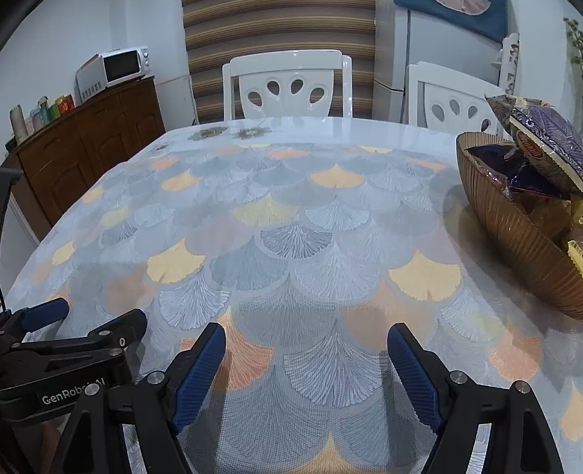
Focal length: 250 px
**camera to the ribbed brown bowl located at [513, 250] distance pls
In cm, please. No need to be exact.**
The ribbed brown bowl located at [513, 250] is at a depth of 11 centimetres.

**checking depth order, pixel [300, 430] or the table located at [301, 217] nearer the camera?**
Comparing pixel [300, 430] with the table located at [301, 217], the nearer to the camera is pixel [300, 430].

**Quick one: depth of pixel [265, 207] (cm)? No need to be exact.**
The distance from the camera to pixel [265, 207] is 22 centimetres.

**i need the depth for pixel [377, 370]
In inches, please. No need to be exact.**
The depth of pixel [377, 370] is 4 inches.

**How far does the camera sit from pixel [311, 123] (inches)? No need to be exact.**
The distance between the lens and pixel [311, 123] is 18 inches.

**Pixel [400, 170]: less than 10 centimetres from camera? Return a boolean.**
false

